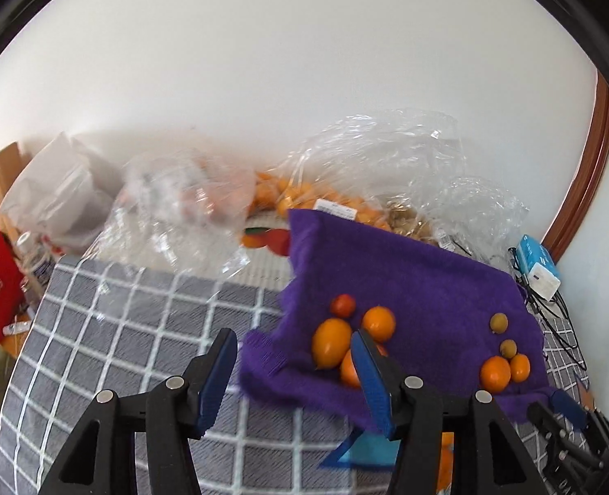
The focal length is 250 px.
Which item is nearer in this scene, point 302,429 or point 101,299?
point 302,429

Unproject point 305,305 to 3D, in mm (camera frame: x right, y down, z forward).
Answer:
(1, 49, 206)

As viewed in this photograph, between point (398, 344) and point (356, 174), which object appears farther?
point (356, 174)

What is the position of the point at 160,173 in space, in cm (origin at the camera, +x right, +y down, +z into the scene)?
(-17.0, -9.2, 25.7)

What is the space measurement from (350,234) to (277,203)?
0.116 m

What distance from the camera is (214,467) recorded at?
0.114 meters

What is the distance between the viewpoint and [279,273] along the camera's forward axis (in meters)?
0.274

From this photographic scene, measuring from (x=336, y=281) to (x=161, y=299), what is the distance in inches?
6.97

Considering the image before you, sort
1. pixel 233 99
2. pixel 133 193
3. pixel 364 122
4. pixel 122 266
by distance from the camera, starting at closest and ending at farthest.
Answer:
pixel 122 266 → pixel 133 193 → pixel 364 122 → pixel 233 99

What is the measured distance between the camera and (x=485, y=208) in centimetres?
34.3

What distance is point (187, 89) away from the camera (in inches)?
12.72

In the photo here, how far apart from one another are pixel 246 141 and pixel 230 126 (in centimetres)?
3.8

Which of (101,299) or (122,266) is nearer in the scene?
(101,299)

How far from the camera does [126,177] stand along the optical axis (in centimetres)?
25.1

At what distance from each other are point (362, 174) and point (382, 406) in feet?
1.105

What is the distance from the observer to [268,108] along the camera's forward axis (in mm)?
350

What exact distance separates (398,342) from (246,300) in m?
0.154

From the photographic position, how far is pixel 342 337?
18.6 cm

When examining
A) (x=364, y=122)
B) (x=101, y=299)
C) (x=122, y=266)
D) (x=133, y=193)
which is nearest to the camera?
(x=101, y=299)

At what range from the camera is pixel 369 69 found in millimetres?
306

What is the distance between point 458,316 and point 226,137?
430 millimetres

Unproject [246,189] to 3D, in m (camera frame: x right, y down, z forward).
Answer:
(-0.070, -0.072, 0.298)

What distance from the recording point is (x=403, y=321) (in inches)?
9.55
